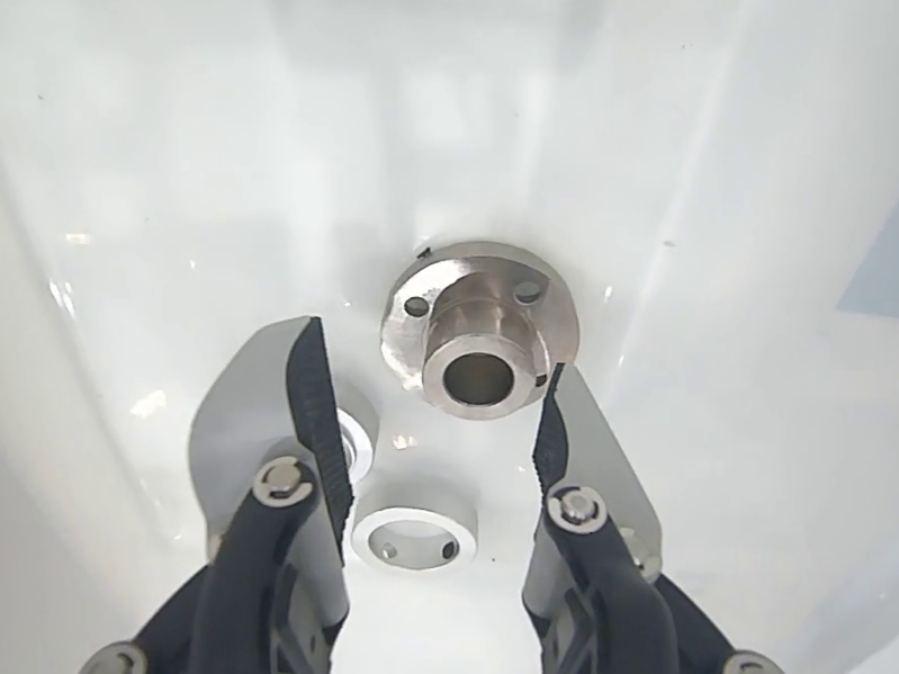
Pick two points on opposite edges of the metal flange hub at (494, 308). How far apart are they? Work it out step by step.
Physical size ≈ 4.7 cm
Edge pixels: (421, 394), (538, 258)
Apparent size = sqrt((538 - 421)^2 + (394 - 258)^2) = 179 px
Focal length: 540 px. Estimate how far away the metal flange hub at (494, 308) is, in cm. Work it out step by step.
Depth = focal length * physical size / apparent size = 540 * 4.7 / 179 = 14.2 cm
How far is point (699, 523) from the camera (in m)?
0.216
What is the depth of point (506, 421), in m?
0.185
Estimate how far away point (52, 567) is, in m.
0.240
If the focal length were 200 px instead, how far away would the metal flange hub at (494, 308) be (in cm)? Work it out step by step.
Depth = focal length * physical size / apparent size = 200 * 4.7 / 179 = 5.3 cm
